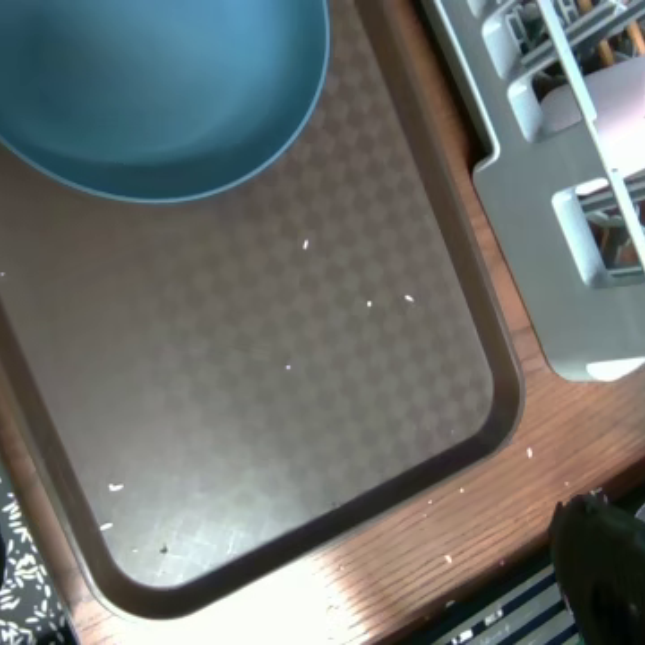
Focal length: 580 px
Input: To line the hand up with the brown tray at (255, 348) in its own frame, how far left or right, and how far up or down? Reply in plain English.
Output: Move 11 millimeters left and 98 millimeters down.
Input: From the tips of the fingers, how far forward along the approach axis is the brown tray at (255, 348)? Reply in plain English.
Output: Estimated 242 millimeters.
